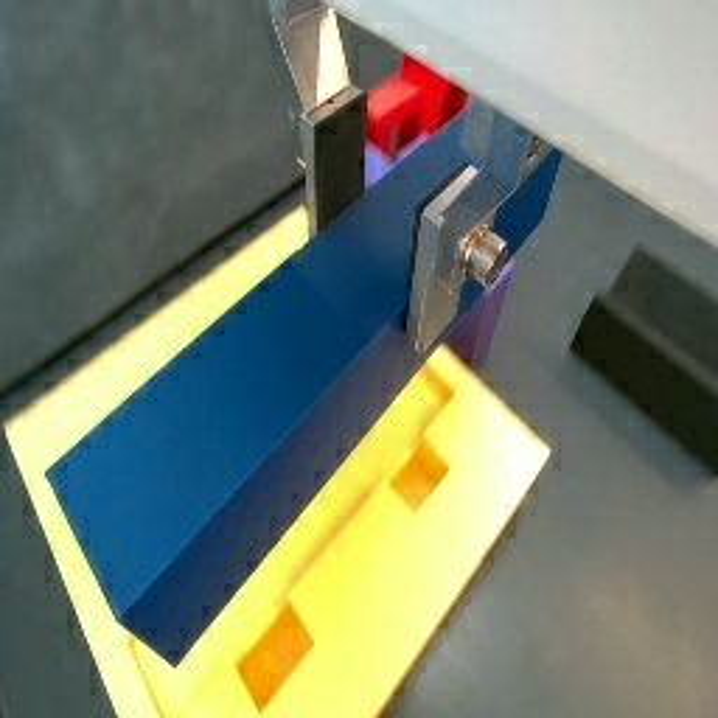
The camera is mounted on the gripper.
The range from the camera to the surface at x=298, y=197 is 44.4 cm.
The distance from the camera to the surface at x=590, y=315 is 33.1 cm.
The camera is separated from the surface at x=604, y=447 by 31.7 cm.
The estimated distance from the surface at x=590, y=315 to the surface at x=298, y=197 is 27.8 cm.
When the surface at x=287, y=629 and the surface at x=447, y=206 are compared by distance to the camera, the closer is the surface at x=447, y=206.
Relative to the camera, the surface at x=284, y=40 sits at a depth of 12.3 cm.
